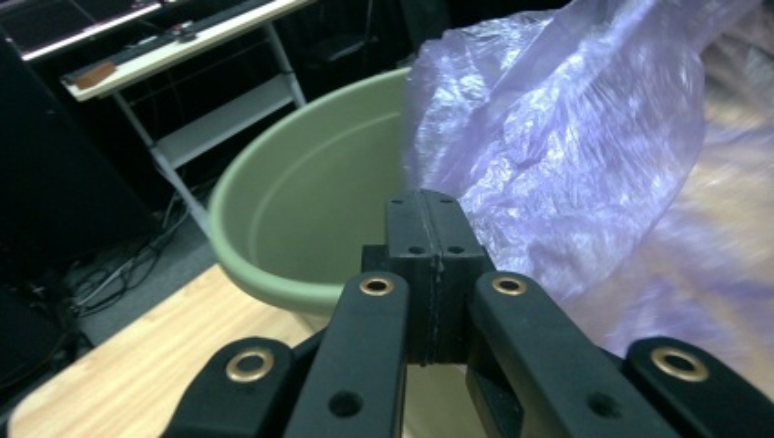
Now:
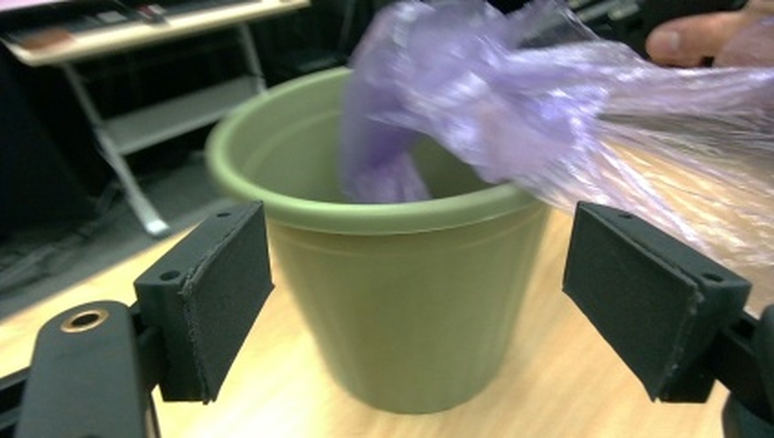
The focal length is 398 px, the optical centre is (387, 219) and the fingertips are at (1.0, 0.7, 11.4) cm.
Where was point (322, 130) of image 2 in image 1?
[338, 151]
